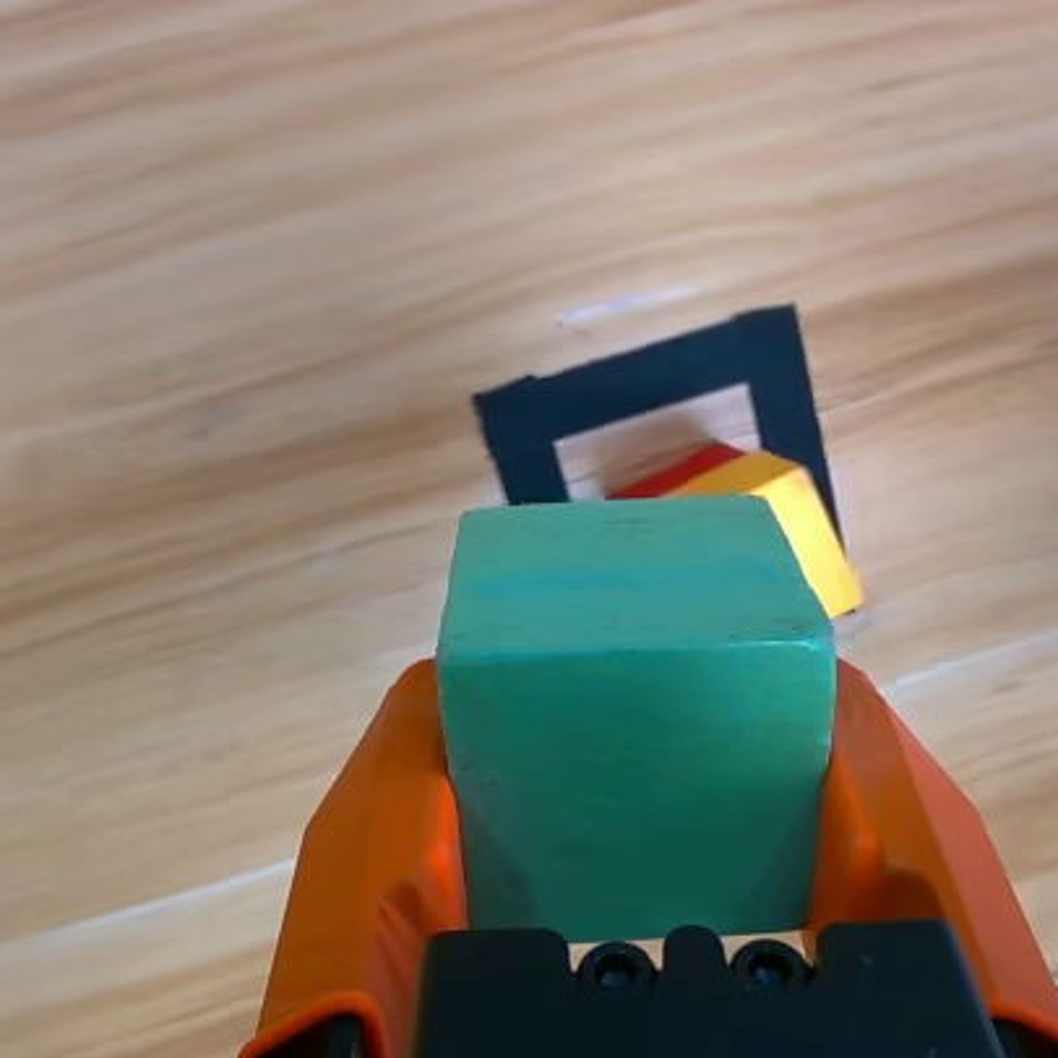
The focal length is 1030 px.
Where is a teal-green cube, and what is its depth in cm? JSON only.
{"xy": [634, 652], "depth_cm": 10.8}
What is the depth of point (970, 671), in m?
0.35
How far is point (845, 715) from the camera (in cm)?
12.0
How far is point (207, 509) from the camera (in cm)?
31.4
